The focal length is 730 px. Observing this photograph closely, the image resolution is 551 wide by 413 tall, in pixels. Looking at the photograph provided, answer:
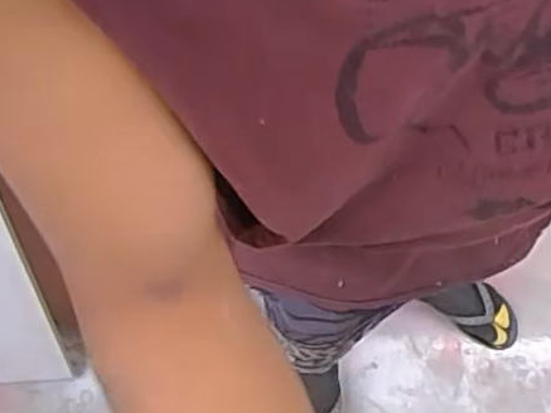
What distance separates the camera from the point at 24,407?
133.9 cm

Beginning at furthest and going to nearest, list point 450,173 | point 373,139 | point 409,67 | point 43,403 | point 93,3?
1. point 43,403
2. point 450,173
3. point 373,139
4. point 409,67
5. point 93,3

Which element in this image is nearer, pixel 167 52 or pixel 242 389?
pixel 167 52

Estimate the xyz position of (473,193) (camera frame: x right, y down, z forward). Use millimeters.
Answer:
(103, -7, 387)

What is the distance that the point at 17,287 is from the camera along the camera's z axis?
128.8cm

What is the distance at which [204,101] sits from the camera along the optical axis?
0.266 m

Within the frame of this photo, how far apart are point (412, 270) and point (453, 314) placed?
0.884m

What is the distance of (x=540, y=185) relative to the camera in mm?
375

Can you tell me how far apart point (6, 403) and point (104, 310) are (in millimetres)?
1159

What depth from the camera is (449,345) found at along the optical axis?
4.607 ft

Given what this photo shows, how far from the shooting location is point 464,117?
0.337 metres

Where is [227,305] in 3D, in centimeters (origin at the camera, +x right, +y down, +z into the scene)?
(-2.4, 4.9, 35.7)

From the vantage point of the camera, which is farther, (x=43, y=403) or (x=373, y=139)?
(x=43, y=403)

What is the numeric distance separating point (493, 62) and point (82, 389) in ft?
3.999

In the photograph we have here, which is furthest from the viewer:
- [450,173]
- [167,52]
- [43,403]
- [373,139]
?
[43,403]

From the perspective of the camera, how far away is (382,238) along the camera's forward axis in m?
0.429

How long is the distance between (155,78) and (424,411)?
1.220 m

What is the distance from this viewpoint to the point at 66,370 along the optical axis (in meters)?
1.363

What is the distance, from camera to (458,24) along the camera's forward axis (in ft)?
0.848

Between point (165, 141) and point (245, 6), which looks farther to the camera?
point (165, 141)

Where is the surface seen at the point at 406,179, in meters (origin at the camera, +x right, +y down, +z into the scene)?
(0.069, -0.014, 0.386)

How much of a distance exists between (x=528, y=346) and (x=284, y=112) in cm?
126.0

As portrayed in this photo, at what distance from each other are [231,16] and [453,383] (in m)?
1.254
